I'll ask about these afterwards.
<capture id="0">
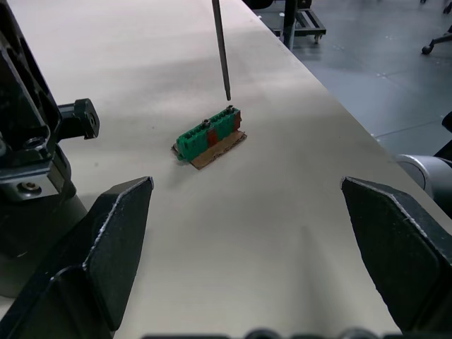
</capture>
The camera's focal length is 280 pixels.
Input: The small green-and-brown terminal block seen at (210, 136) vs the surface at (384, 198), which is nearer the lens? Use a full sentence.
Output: Measured from the camera, the closer of the small green-and-brown terminal block seen at (210, 136) and the surface at (384, 198) is the surface at (384, 198).
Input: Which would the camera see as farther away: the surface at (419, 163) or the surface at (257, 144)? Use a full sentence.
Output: Seen from the camera, of the surface at (419, 163) and the surface at (257, 144) the further one is the surface at (419, 163).
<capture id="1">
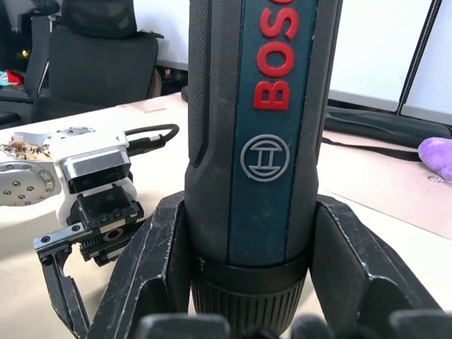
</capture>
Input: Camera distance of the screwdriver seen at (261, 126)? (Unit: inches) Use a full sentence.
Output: Along the camera's viewing axis, the screwdriver seen at (261, 126) is 2.5 inches out.
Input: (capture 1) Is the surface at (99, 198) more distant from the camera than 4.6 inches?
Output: Yes.
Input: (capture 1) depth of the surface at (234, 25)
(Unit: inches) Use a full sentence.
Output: Along the camera's viewing axis, the surface at (234, 25) is 2.4 inches out.
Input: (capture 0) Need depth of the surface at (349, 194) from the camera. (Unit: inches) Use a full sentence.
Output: From the lens, the surface at (349, 194) is about 3.8 inches away.
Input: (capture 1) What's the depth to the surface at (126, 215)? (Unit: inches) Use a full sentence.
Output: Relative to the camera, the surface at (126, 215) sits at a depth of 6.3 inches.
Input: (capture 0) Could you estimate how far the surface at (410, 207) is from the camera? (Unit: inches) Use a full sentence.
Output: Relative to the camera, the surface at (410, 207) sits at a depth of 2.8 inches.
